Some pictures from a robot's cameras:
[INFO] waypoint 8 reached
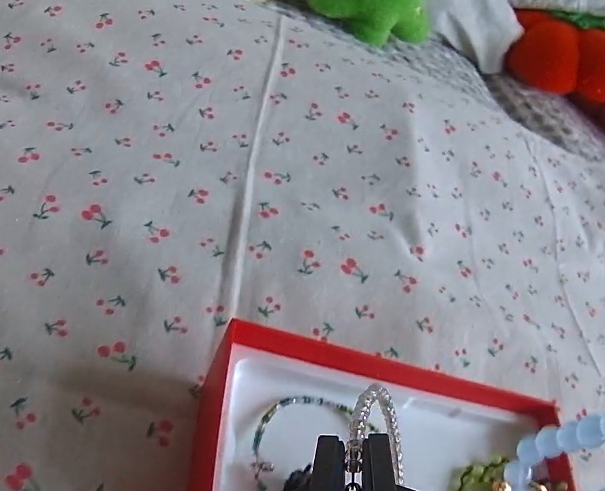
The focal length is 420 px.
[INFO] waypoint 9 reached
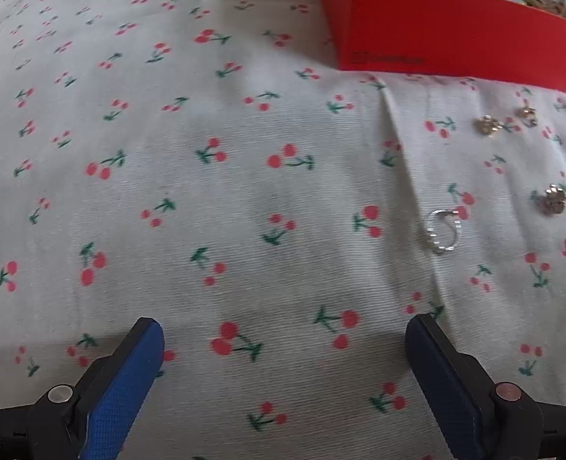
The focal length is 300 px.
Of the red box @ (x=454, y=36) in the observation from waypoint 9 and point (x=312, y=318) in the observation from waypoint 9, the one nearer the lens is point (x=312, y=318) in the observation from waypoint 9.
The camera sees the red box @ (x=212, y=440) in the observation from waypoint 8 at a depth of one hundred sixty-nine millimetres.
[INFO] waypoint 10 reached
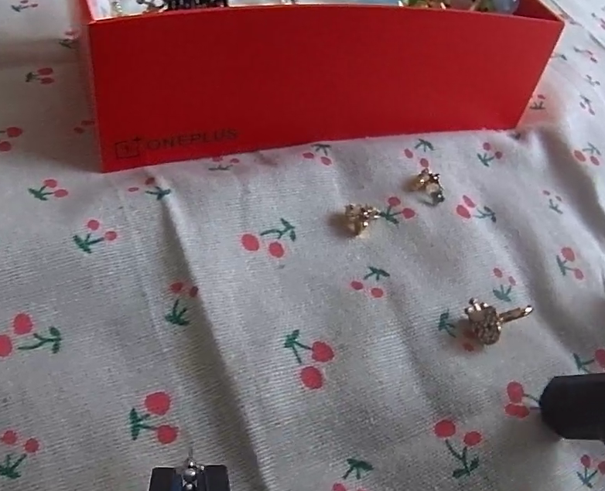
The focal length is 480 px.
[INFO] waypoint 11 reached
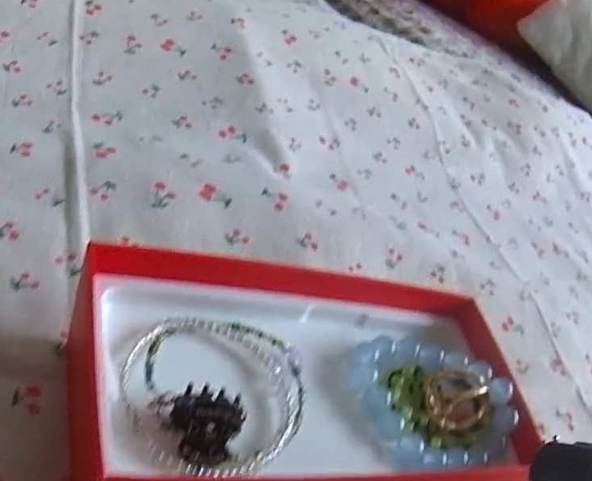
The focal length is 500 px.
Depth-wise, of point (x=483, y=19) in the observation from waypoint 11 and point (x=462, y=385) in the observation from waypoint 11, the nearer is point (x=462, y=385) in the observation from waypoint 11.
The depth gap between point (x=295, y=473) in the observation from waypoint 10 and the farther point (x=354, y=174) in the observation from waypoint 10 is seventy millimetres.
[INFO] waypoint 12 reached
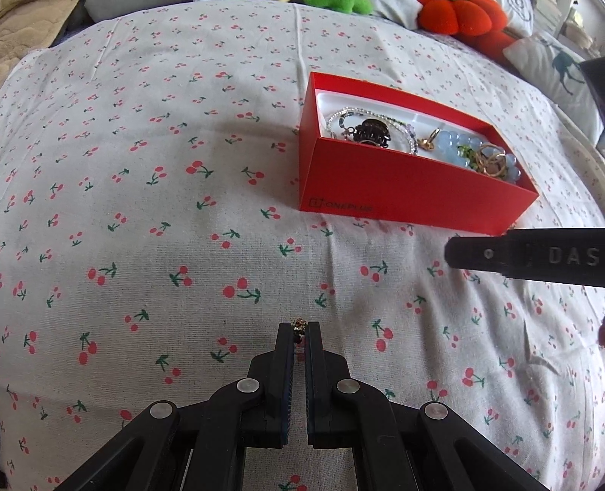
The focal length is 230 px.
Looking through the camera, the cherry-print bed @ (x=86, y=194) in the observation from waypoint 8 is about two hundred seventy-six millimetres away.
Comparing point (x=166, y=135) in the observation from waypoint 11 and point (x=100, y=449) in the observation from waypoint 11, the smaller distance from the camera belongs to point (x=100, y=449) in the observation from waypoint 11.
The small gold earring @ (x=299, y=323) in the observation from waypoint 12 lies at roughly one hundred twenty-four millimetres from the camera.
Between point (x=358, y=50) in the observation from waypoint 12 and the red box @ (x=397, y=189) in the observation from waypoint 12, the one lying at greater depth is point (x=358, y=50) in the observation from waypoint 12.
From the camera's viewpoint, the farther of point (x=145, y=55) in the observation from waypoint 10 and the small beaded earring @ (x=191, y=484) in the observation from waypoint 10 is point (x=145, y=55) in the observation from waypoint 10.
